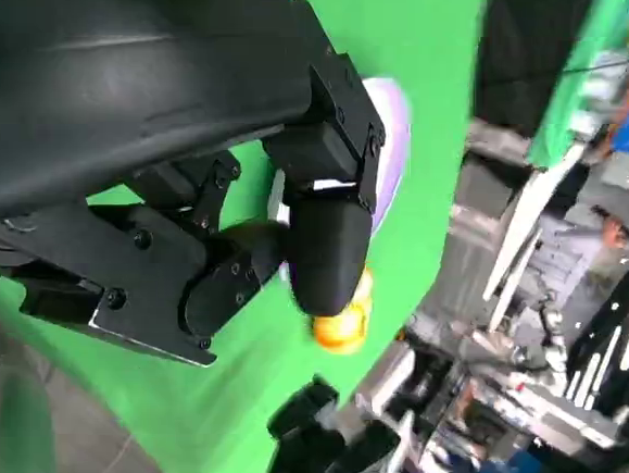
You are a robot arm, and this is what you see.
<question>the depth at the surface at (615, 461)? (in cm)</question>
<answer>461 centimeters</answer>
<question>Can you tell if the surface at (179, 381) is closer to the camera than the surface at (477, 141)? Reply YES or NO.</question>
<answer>YES</answer>
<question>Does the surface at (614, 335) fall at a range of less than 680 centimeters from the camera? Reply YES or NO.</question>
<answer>YES</answer>
